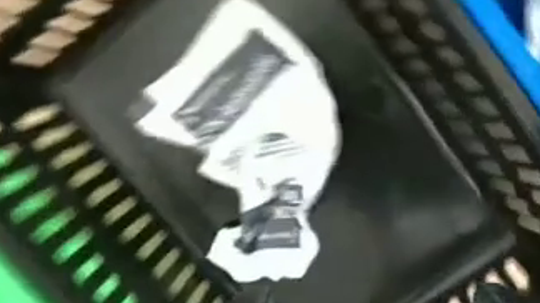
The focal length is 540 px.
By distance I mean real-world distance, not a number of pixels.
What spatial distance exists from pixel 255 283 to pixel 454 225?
2.59 inches

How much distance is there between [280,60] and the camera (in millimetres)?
155

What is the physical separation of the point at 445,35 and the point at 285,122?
0.158ft

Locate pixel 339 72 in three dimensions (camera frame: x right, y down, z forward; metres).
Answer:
(0.021, -0.023, 0.160)

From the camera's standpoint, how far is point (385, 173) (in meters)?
0.163

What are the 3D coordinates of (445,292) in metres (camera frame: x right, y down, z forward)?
(0.056, 0.045, 0.164)

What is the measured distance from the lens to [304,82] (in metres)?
0.144

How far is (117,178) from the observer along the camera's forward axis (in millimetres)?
169

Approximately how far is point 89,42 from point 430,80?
9.8 centimetres

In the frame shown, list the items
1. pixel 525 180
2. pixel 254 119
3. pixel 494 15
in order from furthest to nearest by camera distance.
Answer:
pixel 254 119 → pixel 525 180 → pixel 494 15

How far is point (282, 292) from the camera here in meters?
0.174

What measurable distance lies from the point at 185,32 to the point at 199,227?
0.059 m

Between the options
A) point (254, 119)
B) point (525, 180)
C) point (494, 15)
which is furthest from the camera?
point (254, 119)

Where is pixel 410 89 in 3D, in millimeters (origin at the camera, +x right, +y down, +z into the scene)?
(41, -18, 157)

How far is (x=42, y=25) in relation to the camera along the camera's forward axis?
0.486ft

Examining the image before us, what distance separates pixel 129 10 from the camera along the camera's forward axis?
0.537 feet

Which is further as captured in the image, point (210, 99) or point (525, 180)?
point (210, 99)

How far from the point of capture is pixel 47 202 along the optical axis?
0.472 feet

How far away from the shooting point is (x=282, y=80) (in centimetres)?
14.8

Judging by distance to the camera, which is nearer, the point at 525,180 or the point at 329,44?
the point at 525,180

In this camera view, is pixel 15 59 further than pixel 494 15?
Yes

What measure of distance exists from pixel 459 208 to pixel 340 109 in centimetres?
4.8

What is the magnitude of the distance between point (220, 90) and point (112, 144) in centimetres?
3.9
